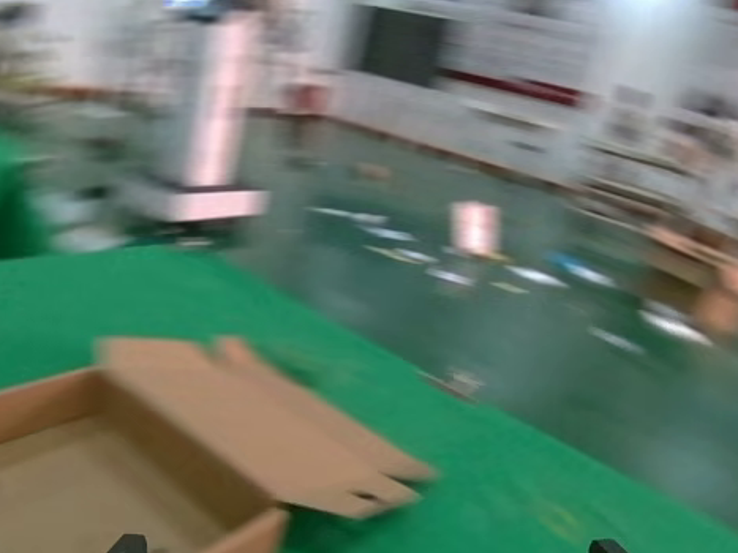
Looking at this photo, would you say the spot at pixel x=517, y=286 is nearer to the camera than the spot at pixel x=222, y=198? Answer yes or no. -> no
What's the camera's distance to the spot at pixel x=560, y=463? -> The spot at pixel x=560, y=463 sits about 0.71 metres away.
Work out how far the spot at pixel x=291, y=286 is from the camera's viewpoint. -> About 3.16 metres.
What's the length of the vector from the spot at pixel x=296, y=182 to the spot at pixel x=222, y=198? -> It comes to 1.92 metres.
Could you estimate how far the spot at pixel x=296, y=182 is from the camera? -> The camera is 5.26 metres from the spot at pixel x=296, y=182.
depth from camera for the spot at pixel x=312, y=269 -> It's about 3.47 metres away.
